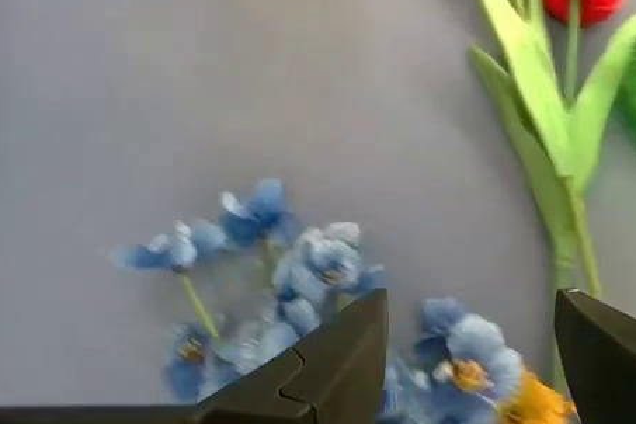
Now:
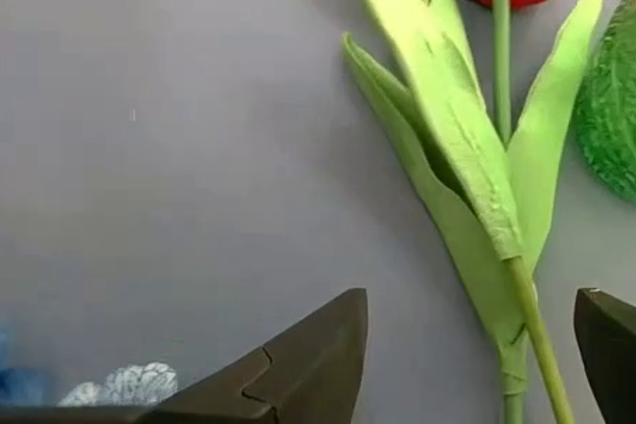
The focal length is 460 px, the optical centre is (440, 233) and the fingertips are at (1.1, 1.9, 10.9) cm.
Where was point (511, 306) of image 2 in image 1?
[563, 210]
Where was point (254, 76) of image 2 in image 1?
[416, 65]
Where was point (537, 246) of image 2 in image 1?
[584, 172]
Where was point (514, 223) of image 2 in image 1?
[568, 156]
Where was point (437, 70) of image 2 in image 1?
[529, 62]
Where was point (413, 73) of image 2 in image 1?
[514, 64]
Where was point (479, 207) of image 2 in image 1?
[547, 145]
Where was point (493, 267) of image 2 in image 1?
[553, 183]
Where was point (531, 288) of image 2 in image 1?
[577, 201]
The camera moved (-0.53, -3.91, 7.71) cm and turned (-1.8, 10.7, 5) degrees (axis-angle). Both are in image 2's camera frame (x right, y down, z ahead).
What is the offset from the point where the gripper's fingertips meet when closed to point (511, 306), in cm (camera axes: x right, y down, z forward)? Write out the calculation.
Match in image 1: (563, 210)
Lens distortion: small
Corrected for the turn = (563, 210) rotated by (1.8, -10.7, -5) degrees = (472, 190)
Shift in y = 190 - 306 = -116 px
Pixels from centre = 190 - 233 = -43 px
Depth = (focal length * move down - pixels from centre * move ahead) / shift = (460 * (-3.91) - (-43) * 7.71) / (-116) = (-1798.6 - (-331.53)) / (-116) = -1467.07 / (-116) = 12.6 cm
Right of the camera = (x - centre x) * depth / focal length = (511 - 440) * 12.6 / 460 = 1.9 cm
Down from the camera = (y - centre y) * depth / focal length = (306 - 233) * 12.6 / 460 = 2.0 cm
Offset = (right, down, depth) - fingertips = (1.9, 2.0, 12.6) - (1.1, 1.9, 10.9) = (0.8, 0.1, 1.7) cm
Between the fingers? no
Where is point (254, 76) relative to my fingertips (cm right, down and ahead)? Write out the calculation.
Match in image 1: (416, 65)
Lens distortion: small
Corrected for the turn = (416, 65) rotated by (1.8, -10.7, -5) degrees = (311, 50)
Shift in x = 311 - 254 = 57 px
Pixels from centre = 311 - 440 = -129 px
Depth = (focal length * move right - pixels from centre * move ahead) / shift = (460 * (-0.53) - (-129) * 7.71) / 57 = (-243.8 - (-994.59)) / 57 = 750.79 / 57 = 13.2 cm
Right of the camera = (x - centre x) * depth / focal length = (254 - 440) * 13.2 / 460 = -5.3 cm
Down from the camera = (y - centre y) * depth / focal length = (76 - 233) * 13.2 / 460 = -4.5 cm
Offset = (right, down, depth) - fingertips = (-5.3, -4.5, 13.2) - (1.1, 1.9, 10.9) = (-6.4, -6.4, 2.3) cm
Between the fingers? no
